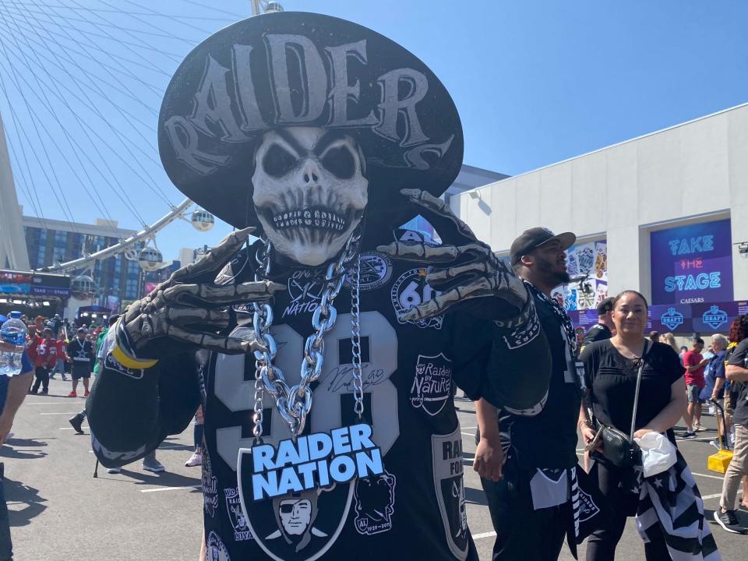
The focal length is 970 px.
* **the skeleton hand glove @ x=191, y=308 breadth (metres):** 0.17
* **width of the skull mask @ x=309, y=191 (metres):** 0.24
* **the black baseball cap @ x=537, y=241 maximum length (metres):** 0.23
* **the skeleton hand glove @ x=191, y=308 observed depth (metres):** 1.84
